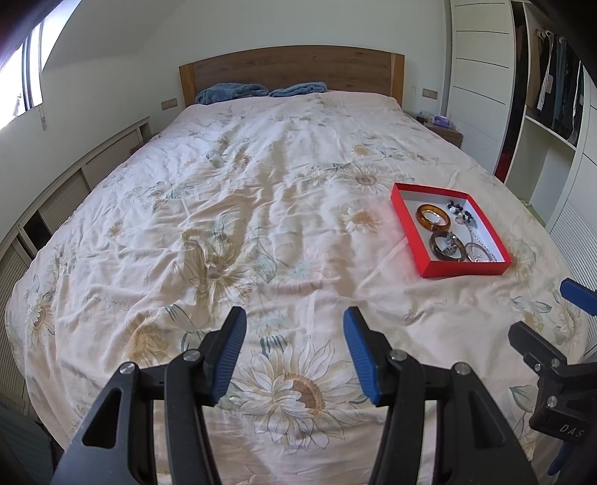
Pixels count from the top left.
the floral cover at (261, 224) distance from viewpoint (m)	0.412
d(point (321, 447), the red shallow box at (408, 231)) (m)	0.338
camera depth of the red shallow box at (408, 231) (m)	0.354
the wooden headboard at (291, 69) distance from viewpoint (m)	1.386
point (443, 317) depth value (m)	0.249
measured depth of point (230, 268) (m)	0.338
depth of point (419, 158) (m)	0.610
